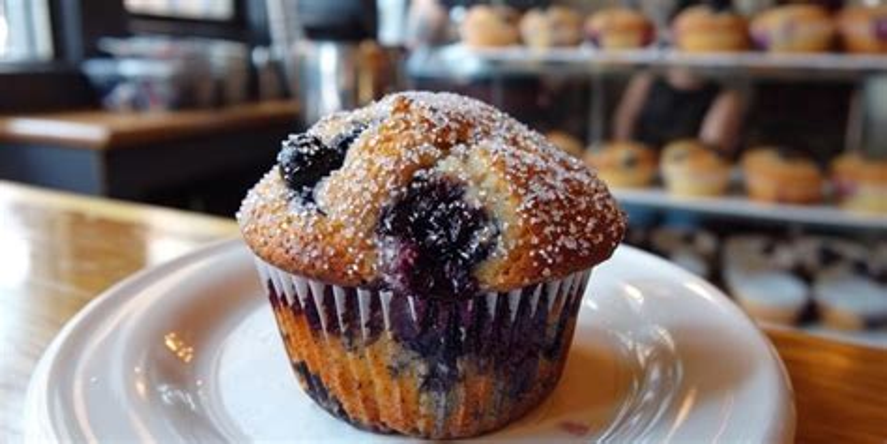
Q: What distance is the paper muffin liner from the camera at in centimetres?
A: Roughly 25.4 centimetres.
Q: What's the minimum gripper opening that fits around the blueberry muffin at pixel (429,261) in centimetres?
A: Roughly 7.4 centimetres.
Q: Width across the blueberry at pixel (433,240), please. Answer in centimetres.
A: Roughly 2.4 centimetres.
